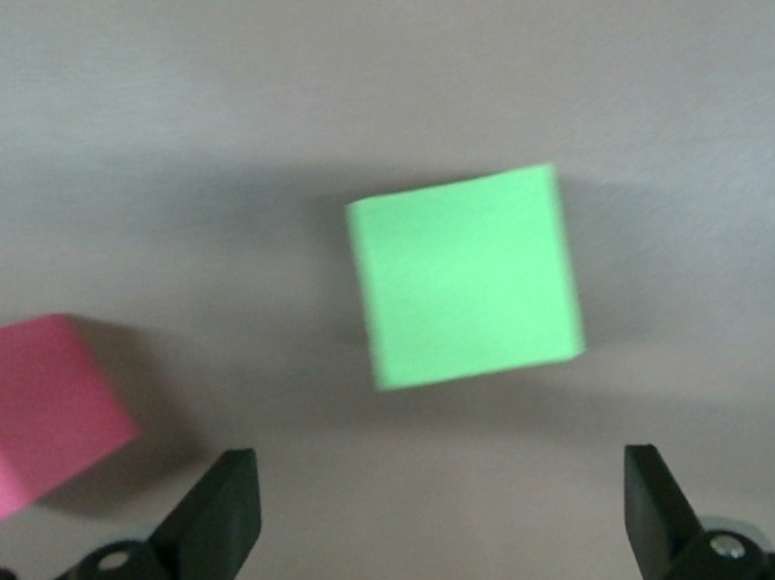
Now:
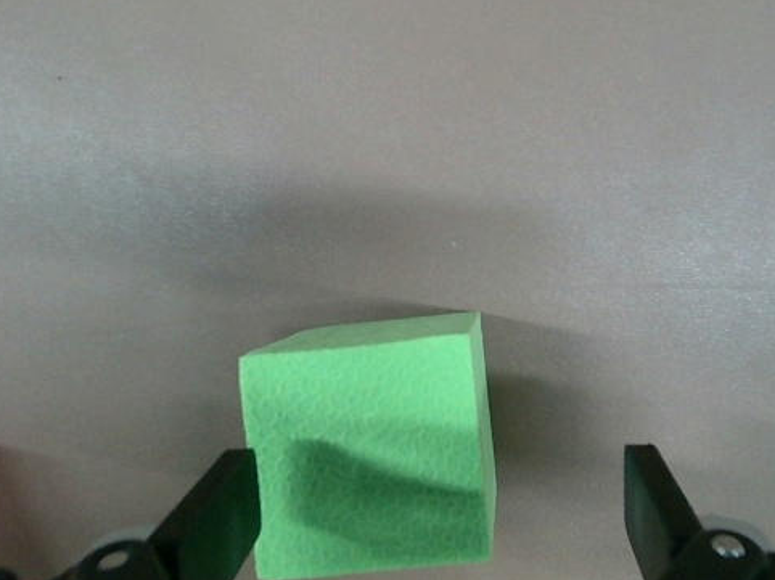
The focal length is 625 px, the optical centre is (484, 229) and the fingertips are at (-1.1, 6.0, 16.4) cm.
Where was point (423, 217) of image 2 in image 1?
[482, 90]
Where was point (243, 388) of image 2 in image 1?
[359, 229]
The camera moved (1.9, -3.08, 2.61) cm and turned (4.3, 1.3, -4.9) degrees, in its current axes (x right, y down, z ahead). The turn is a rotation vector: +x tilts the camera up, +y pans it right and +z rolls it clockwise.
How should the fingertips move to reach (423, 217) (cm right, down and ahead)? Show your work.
In image 1: (482, 90)
Lens distortion: small
Without the rotation = (482, 90) rotated by (-4.3, -1.3, 4.9) degrees = (478, 138)
Shift in y = 138 - 217 = -79 px
Pixels from centre = 138 - 229 = -91 px
Depth = (focal length * move down - pixels from centre * move ahead) / shift = (625 * (-3.08) - (-91) * 2.61) / (-79) = (-1925 - (-237.51)) / (-79) = -1687.49 / (-79) = 21.4 cm
Right of the camera = (x - centre x) * depth / focal length = (423 - 484) * 21.4 / 625 = -2.1 cm
Down from the camera = (y - centre y) * depth / focal length = (217 - 229) * 21.4 / 625 = -0.4 cm
From the fingertips = (right, down, depth) - fingertips = (-2.1, -0.4, 21.4) - (-1.1, 6.0, 16.4) = (-1.0, -6.4, 5.0) cm
Is that point where the fingertips would close? no
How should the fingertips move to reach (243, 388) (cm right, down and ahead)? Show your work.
In image 1: (359, 229)
Lens distortion: small
Without the rotation = (359, 229) rotated by (-4.3, -1.3, 4.9) degrees = (342, 265)
Shift in y = 265 - 388 = -123 px
Pixels from centre = 265 - 229 = 36 px
Depth = (focal length * move down - pixels from centre * move ahead) / shift = (625 * (-3.08) - 36 * 2.61) / (-123) = (-1925 - 93.96) / (-123) = -2018.96 / (-123) = 16.4 cm
Right of the camera = (x - centre x) * depth / focal length = (243 - 484) * 16.4 / 625 = -6.3 cm
Down from the camera = (y - centre y) * depth / focal length = (388 - 229) * 16.4 / 625 = 4.2 cm
From the fingertips = (right, down, depth) - fingertips = (-6.3, 4.2, 16.4) - (-1.1, 6.0, 16.4) = (-5.2, -1.8, 0.0) cm
Is that point where the fingertips would close? no
